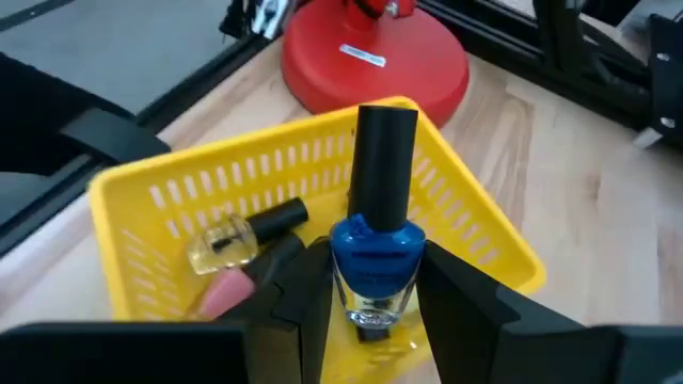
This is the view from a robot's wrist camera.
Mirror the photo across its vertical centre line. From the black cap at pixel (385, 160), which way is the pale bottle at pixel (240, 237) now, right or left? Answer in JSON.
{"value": "right"}
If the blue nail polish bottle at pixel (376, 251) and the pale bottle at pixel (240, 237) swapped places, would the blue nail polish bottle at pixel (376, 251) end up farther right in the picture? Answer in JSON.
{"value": "no"}
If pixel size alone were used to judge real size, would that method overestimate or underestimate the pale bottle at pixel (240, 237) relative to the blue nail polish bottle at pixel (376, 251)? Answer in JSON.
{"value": "underestimate"}
